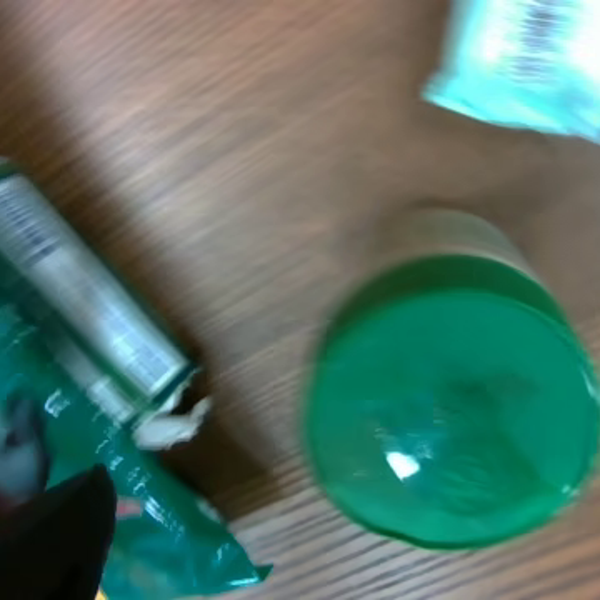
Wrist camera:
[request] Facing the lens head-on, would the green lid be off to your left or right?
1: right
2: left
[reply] 2
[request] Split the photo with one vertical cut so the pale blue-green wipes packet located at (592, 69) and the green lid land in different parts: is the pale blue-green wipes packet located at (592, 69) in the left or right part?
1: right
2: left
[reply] 1
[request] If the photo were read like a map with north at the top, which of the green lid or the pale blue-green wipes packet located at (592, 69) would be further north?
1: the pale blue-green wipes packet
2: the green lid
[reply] 1
